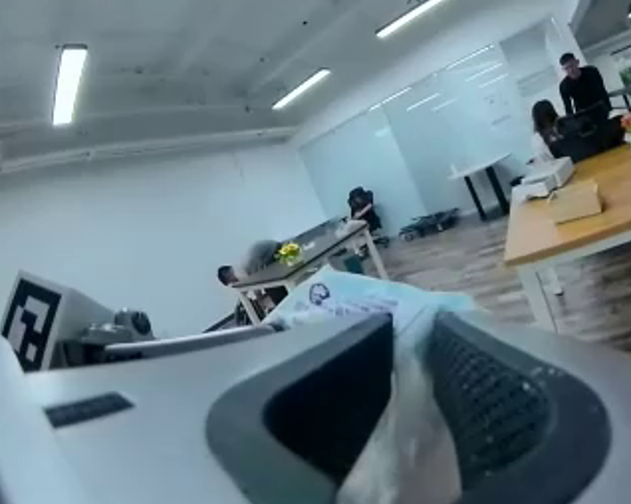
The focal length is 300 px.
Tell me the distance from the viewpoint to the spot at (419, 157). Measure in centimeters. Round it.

440 centimeters

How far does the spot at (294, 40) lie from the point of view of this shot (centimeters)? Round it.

396 centimeters

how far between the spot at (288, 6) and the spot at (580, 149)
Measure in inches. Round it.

154 inches

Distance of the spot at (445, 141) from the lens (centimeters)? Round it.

404 centimeters

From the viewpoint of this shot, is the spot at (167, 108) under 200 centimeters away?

nope

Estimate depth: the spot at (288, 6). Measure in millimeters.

3220 millimeters

